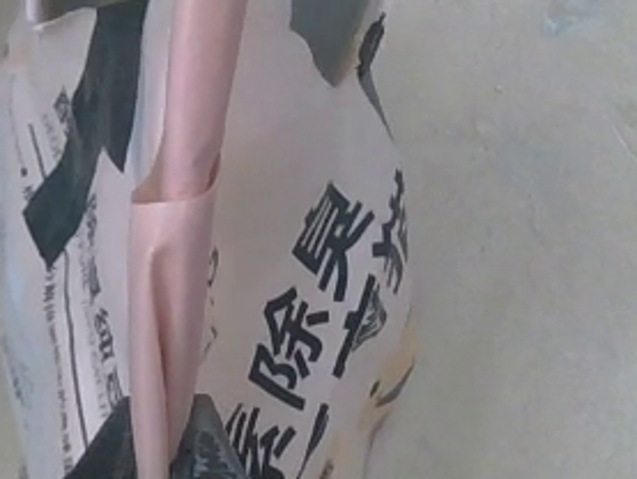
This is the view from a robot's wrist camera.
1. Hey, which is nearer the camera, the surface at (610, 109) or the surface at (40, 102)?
surface at (40, 102)
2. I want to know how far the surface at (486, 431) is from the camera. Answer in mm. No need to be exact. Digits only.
377
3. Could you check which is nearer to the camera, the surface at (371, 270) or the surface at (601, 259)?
surface at (371, 270)
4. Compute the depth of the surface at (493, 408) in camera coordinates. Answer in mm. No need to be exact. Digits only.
379
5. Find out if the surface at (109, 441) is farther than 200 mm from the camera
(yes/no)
No.
